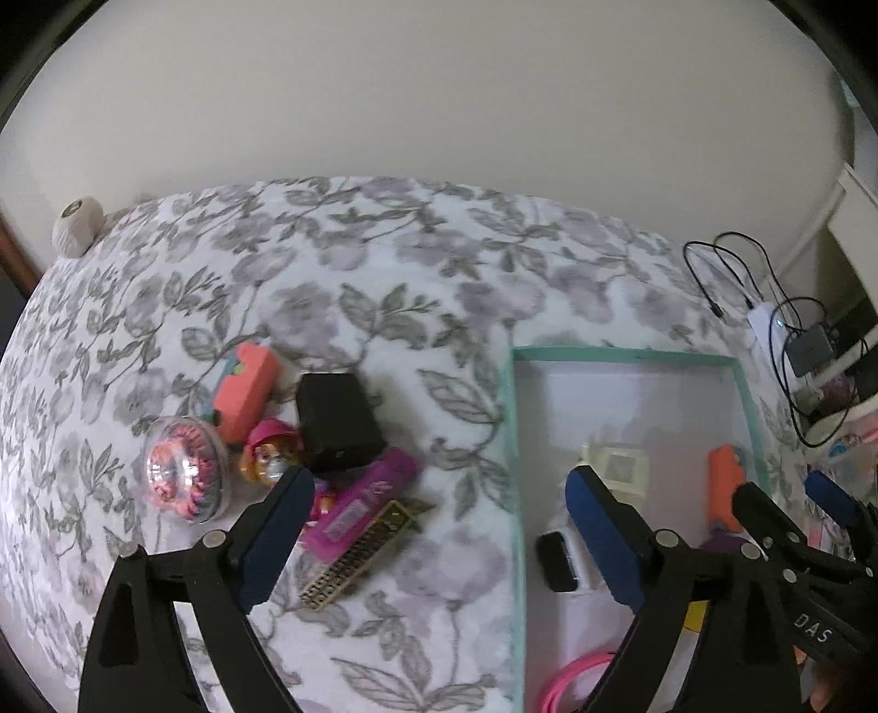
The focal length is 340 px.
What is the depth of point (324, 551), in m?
0.145
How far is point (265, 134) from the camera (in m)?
0.302
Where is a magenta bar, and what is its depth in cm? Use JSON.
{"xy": [362, 505], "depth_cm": 16.7}
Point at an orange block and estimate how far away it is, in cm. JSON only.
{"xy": [247, 390], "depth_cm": 19.5}
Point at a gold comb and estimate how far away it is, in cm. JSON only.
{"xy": [357, 554], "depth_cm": 15.8}
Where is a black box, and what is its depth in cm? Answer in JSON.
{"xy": [335, 423], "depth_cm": 17.8}
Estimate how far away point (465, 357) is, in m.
0.235
